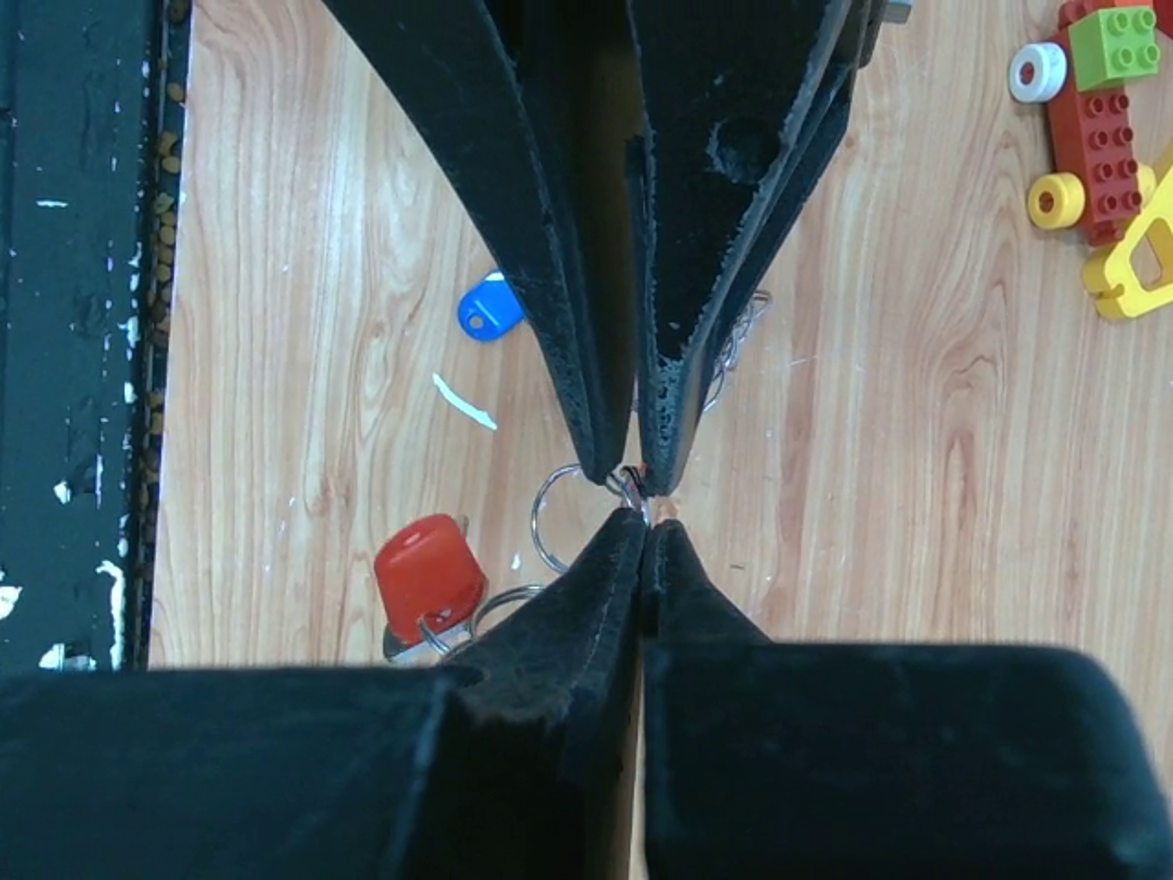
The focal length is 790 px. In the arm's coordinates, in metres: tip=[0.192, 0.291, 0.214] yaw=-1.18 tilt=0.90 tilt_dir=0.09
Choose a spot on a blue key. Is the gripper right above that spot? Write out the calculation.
Blue key: pixel (492, 308)
Going straight down, the gripper lands at: (507, 464)
Offset right in the picture: about -0.007 m
Offset up in the picture: about 0.065 m
Picture right, in the arm's axes = (cos(yaw), sin(yaw)) = (cos(-1.18), sin(-1.18)) = (0.381, -0.925)
Picture up, in the arm's axes = (-sin(yaw), cos(yaw)) = (0.925, 0.381)
Move = offset right * picture right + offset up * picture up = -0.007 * (0.381, -0.925) + 0.065 * (0.925, 0.381) = (0.057, 0.031) m
Target = tip + move = (0.192, 0.291) + (0.057, 0.031) = (0.249, 0.322) m
Distance to move = sqrt(0.057^2 + 0.031^2) = 0.065 m
Lined up (within 0.02 m)? 0.065 >= 0.02, so no
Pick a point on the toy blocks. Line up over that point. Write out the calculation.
Toy blocks: pixel (1096, 132)
Going straight down, the gripper lands at: (507, 464)
Offset right in the picture: about 0.281 m
Offset up in the picture: about 0.157 m
Picture right, in the arm's axes = (cos(yaw), sin(yaw)) = (cos(-1.18), sin(-1.18)) = (0.381, -0.925)
Picture up, in the arm's axes = (-sin(yaw), cos(yaw)) = (0.925, 0.381)
Move = offset right * picture right + offset up * picture up = 0.281 * (0.381, -0.925) + 0.157 * (0.925, 0.381) = (0.252, -0.200) m
Target = tip + move = (0.192, 0.291) + (0.252, -0.200) = (0.444, 0.091) m
Distance to move = sqrt(0.252^2 + (-0.200)^2) = 0.322 m
Lined up to begin with (within 0.02 m)? 0.322 >= 0.02, so no
